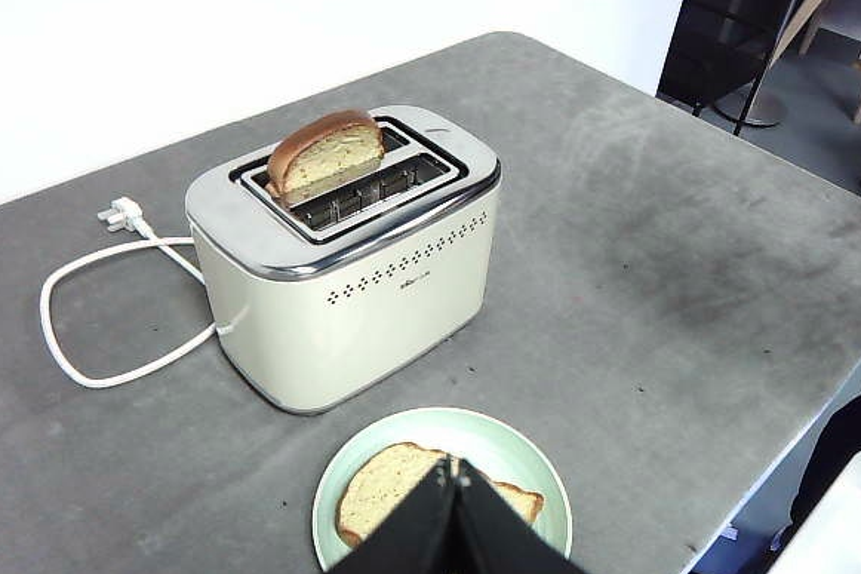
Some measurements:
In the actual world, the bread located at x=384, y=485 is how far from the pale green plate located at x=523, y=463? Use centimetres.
12.2

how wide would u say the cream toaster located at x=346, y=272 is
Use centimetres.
27.1

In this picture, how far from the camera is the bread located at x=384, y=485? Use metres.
0.532

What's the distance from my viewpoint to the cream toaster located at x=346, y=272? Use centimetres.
48.7

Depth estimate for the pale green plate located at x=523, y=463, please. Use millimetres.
574

